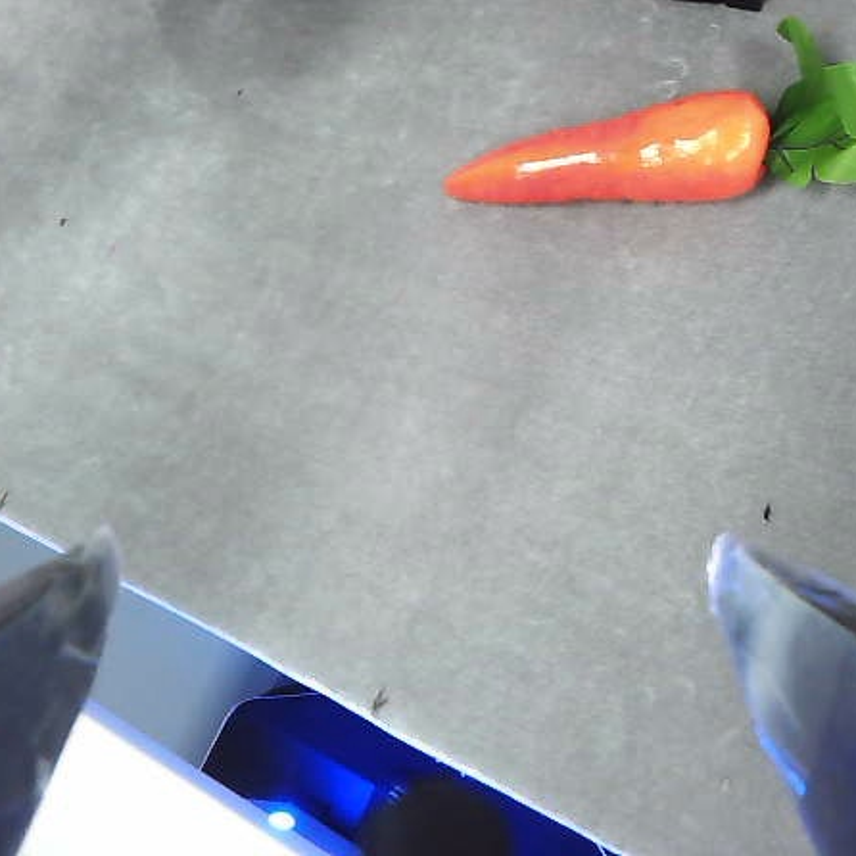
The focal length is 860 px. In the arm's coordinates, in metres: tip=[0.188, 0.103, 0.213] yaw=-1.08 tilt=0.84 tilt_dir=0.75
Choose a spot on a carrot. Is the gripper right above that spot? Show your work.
Carrot: at (618, 150)
Spot straight below the gripper: (572, 699)
Offset right in the picture ≈ 0.037 m
Offset up in the picture ≈ 0.211 m
Picture right, in the arm's axes = (cos(yaw), sin(yaw)) = (cos(-1.08), sin(-1.08)) = (0.471, -0.882)
Picture up, in the arm's axes = (-sin(yaw), cos(yaw)) = (0.882, 0.471)
Move = offset right * picture right + offset up * picture up = 0.037 * (0.471, -0.882) + 0.211 * (0.882, 0.471) = (0.204, 0.067) m
Target = tip + move = (0.188, 0.103) + (0.204, 0.067) = (0.392, 0.170) m
Distance to move = sqrt(0.204^2 + 0.067^2) = 0.215 m
Lined up (within 0.02 m)? 0.215 >= 0.02, so no
